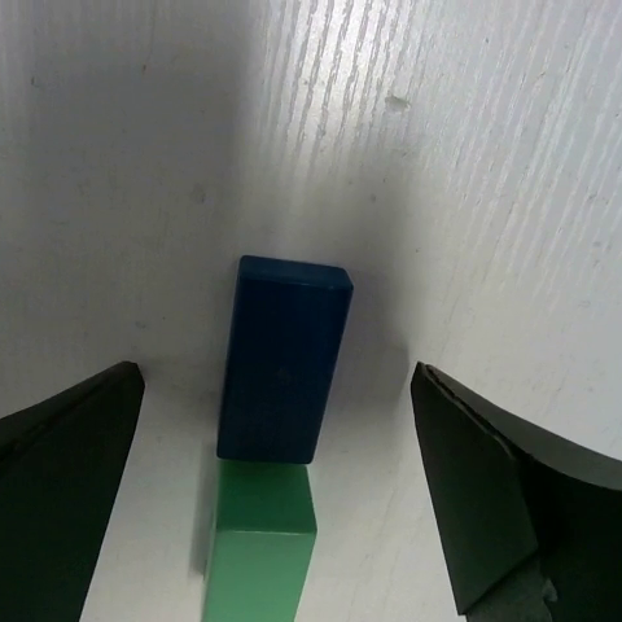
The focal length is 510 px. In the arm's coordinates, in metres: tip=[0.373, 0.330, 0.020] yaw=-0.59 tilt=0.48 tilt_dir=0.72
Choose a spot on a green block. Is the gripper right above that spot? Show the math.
Green block: at (266, 524)
Going straight down, the gripper lands at: (275, 375)
Gap right in the picture ≈ -0.005 m
Gap up in the picture ≈ -0.038 m
Picture right, in the arm's axes = (cos(yaw), sin(yaw)) = (cos(-0.59), sin(-0.59)) = (0.831, -0.556)
Picture up, in the arm's axes = (-sin(yaw), cos(yaw)) = (0.556, 0.831)
Move = gap right × picture right + gap up × picture up = -0.005 × (0.831, -0.556) + (-0.038) × (0.556, 0.831) = (-0.025, -0.029) m
New position = tip + move = (0.373, 0.330) + (-0.025, -0.029) = (0.348, 0.301) m
Distance to move = √((-0.025)² + (-0.029)²) = 0.038 m
Lined up (within 0.02 m)? 0.038 ≥ 0.02, so no
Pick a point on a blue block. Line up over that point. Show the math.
Blue block: at (289, 303)
Going straight down, the gripper lands at: (275, 375)
Gap right in the picture ≈ 0.004 m
Gap up in the picture ≈ 0.025 m
Picture right, in the arm's axes = (cos(yaw), sin(yaw)) = (cos(-0.59), sin(-0.59)) = (0.831, -0.556)
Picture up, in the arm's axes = (-sin(yaw), cos(yaw)) = (0.556, 0.831)
Move = gap right × picture right + gap up × picture up = 0.004 × (0.831, -0.556) + 0.025 × (0.556, 0.831) = (0.017, 0.019) m
New position = tip + move = (0.373, 0.330) + (0.017, 0.019) = (0.390, 0.349) m
Distance to move = √(0.017² + 0.019²) = 0.025 m
Lined up before moving (within 0.02 m)? 0.025 ≥ 0.02, so no
